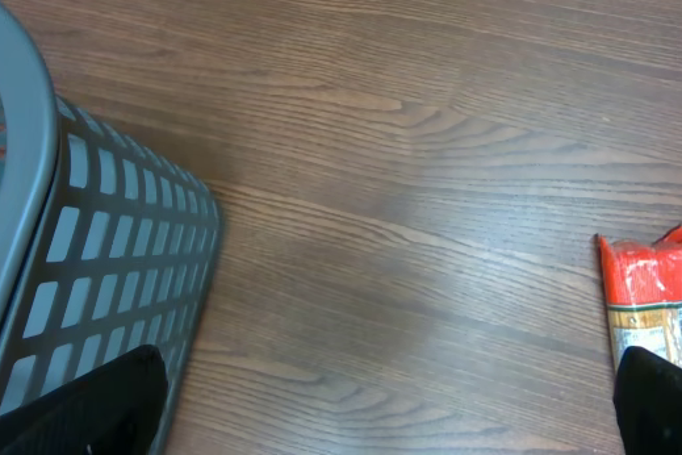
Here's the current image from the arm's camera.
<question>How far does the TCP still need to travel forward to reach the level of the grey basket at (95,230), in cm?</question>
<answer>~12.6 cm</answer>
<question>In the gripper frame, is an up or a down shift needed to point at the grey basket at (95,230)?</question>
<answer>down</answer>
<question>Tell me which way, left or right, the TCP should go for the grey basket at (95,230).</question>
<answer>left</answer>
